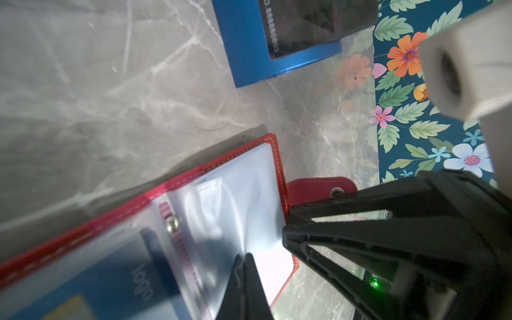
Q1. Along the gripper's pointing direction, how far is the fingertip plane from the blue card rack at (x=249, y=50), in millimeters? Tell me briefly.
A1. Roughly 43 mm.

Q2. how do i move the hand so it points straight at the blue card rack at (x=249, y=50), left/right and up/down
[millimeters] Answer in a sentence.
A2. It needs 1 mm right and 94 mm up.

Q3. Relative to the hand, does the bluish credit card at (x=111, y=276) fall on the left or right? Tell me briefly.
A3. Looks like left.

